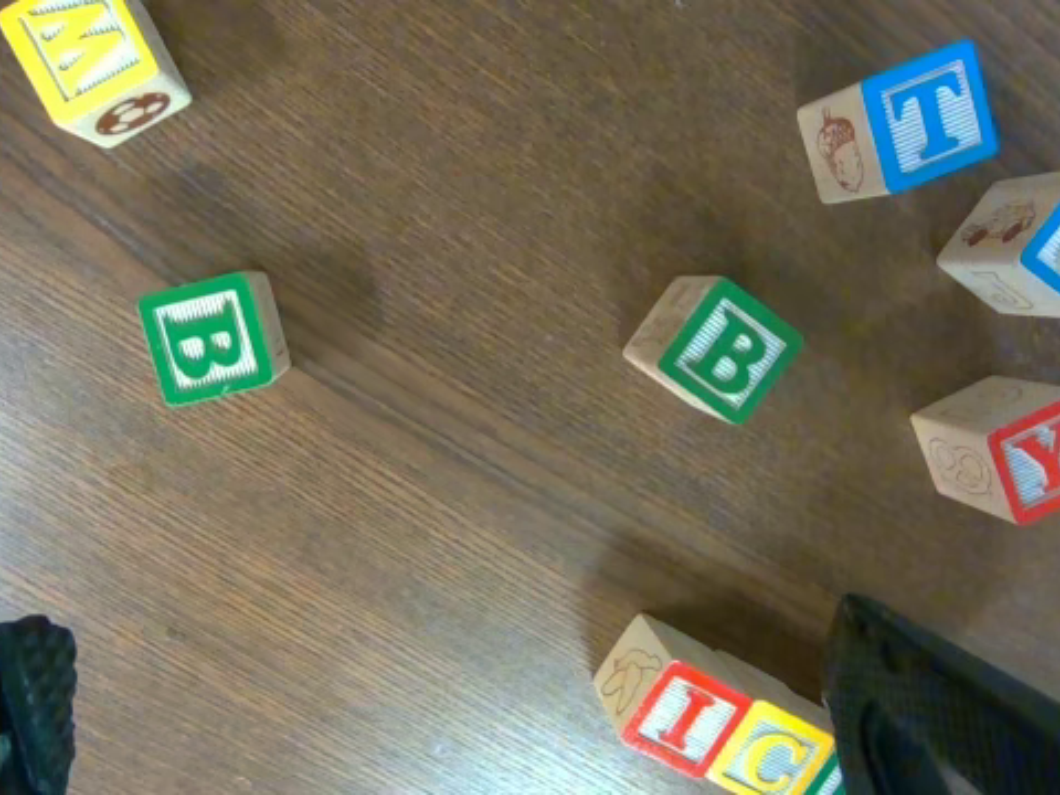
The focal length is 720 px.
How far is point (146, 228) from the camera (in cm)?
21.3
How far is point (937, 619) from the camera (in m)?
0.24
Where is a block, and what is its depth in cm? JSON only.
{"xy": [895, 131], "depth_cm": 18.4}
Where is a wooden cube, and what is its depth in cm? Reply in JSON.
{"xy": [1012, 438], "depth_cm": 19.9}
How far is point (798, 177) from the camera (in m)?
0.22
